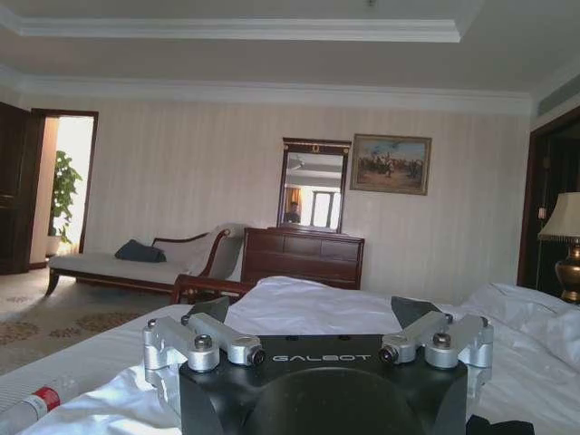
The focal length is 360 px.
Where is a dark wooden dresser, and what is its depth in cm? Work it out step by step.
Location: (327, 258)
Edge pixels: (244, 254), (362, 261)
Apparent size = √((362 - 244)² + (261 - 254)²) = 118 px
Real size ≈ 108.4 cm
Depth = focal length × real size / apparent size = 360 × 108.4 / 118 = 330.7 cm
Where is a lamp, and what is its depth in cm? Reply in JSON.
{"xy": [563, 227], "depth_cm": 219.1}
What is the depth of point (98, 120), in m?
4.104
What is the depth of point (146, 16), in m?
2.953
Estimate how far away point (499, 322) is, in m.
1.357
